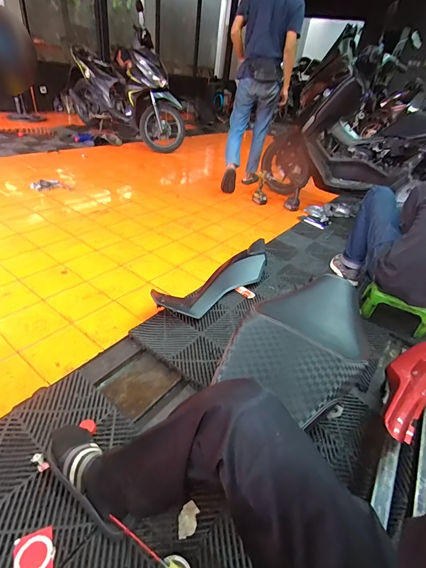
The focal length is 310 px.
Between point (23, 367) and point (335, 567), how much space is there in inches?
39.45

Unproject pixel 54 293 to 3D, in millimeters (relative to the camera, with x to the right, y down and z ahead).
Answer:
(-689, 42, 1326)

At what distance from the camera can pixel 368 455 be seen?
2.992 feet

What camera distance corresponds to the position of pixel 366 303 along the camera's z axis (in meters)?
1.40

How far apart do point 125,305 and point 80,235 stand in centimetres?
69.1

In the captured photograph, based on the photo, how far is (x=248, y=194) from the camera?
2612mm

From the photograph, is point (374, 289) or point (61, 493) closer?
point (61, 493)

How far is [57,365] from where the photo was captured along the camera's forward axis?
1.02 metres

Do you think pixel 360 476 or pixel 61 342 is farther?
pixel 61 342

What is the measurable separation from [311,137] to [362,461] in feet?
7.52

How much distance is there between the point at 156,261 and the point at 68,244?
0.49 metres

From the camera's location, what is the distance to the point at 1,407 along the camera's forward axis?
89.2 cm

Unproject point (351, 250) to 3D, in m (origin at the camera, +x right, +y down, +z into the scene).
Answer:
(0.731, -0.176, 1.620)

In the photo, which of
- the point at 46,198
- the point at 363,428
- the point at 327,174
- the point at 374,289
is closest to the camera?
the point at 363,428

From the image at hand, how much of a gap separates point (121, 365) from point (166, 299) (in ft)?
0.97

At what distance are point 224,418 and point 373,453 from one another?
2.471ft

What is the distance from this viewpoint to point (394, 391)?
842 millimetres

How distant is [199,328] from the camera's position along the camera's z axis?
1.25m

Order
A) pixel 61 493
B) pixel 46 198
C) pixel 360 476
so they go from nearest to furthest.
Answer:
pixel 61 493 < pixel 360 476 < pixel 46 198

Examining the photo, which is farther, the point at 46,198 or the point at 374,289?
the point at 46,198

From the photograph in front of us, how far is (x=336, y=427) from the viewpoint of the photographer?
0.96 meters

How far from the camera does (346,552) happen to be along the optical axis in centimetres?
36.6

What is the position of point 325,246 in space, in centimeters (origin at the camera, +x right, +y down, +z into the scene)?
(73.4, -24.8, 200.2)
